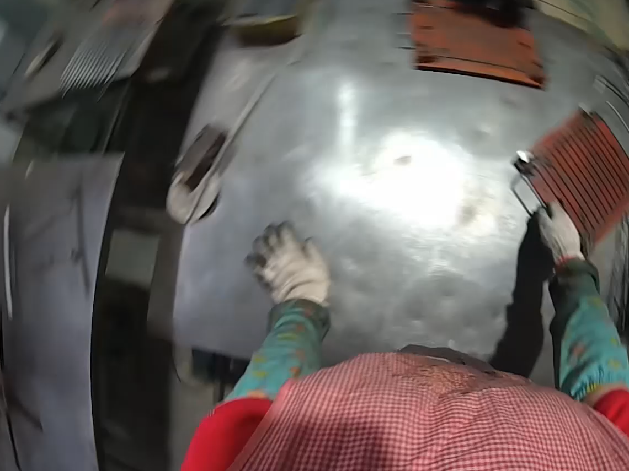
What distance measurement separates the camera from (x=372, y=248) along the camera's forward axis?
0.59 meters

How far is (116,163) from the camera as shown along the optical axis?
0.55 meters

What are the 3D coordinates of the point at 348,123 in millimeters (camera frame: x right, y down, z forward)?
(61, -217, 630)

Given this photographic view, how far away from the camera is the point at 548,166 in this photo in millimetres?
548

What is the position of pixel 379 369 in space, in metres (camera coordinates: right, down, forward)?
(0.055, 0.116, 0.275)

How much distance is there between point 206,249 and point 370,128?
1.270ft

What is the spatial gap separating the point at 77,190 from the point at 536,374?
96.7 centimetres

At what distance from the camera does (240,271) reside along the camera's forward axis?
609 millimetres

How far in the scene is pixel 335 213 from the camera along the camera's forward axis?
60.9 centimetres

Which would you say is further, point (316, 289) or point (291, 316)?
point (316, 289)

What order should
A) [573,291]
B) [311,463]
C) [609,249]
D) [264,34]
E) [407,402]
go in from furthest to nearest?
[264,34], [609,249], [573,291], [407,402], [311,463]

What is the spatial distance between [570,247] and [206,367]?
4.357ft

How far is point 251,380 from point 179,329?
15.23 inches

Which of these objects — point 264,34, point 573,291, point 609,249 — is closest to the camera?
point 573,291

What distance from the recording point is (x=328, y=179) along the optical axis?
617 mm

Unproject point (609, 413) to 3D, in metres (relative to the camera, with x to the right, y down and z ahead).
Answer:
(0.259, 0.153, 0.182)

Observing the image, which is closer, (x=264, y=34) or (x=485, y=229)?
(x=485, y=229)

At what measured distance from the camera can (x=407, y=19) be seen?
2.128ft

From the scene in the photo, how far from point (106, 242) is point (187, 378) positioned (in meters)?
0.99

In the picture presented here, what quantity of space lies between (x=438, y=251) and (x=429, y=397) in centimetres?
37.9

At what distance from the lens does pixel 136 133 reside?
1.65 m

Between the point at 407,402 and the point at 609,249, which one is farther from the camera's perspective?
the point at 609,249

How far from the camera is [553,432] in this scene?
0.17m
